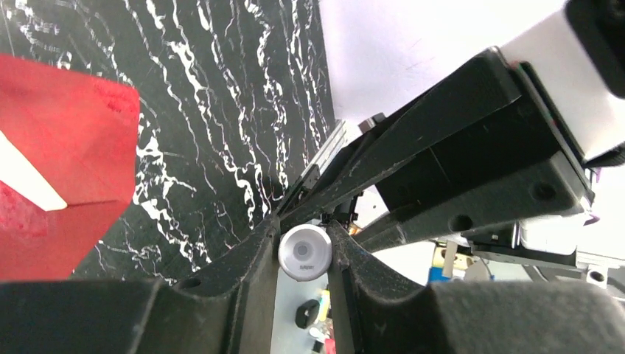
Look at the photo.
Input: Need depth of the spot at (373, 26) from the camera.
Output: About 67.5 cm.
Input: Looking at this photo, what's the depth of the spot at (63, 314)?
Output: About 3.1 cm.
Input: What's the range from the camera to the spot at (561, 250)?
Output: About 38.7 cm.
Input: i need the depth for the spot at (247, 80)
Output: About 48.7 cm.
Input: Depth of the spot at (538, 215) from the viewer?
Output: About 12.7 cm.
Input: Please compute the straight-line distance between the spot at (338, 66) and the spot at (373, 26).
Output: About 12.0 cm.
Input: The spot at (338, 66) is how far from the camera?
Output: About 75.9 cm.
